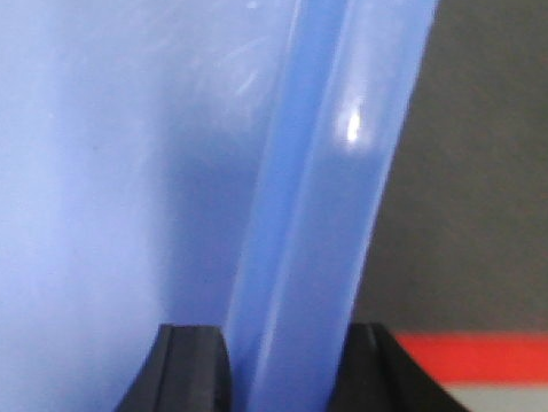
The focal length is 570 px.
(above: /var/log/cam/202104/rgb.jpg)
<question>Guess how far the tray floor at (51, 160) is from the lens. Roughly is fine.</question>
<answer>147 mm</answer>
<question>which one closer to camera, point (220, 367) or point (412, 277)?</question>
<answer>point (220, 367)</answer>
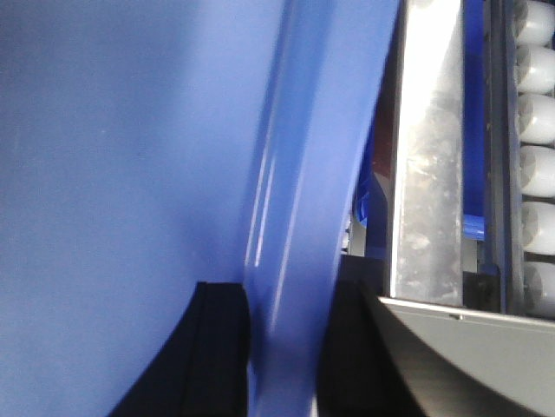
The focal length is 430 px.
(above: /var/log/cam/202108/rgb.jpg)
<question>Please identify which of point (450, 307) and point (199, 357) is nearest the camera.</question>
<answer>point (199, 357)</answer>
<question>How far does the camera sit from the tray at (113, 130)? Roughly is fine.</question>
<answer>158 mm</answer>
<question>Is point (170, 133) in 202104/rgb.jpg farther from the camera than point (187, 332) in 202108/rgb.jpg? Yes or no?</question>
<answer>yes</answer>
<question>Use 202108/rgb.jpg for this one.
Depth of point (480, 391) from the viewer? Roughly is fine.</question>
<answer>64 mm</answer>
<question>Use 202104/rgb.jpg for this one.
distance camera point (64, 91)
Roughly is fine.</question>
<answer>146 mm</answer>
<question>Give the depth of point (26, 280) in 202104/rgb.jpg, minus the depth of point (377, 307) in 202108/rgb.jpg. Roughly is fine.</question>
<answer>54 mm</answer>
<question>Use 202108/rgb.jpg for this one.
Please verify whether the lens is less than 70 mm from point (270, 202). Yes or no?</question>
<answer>no</answer>
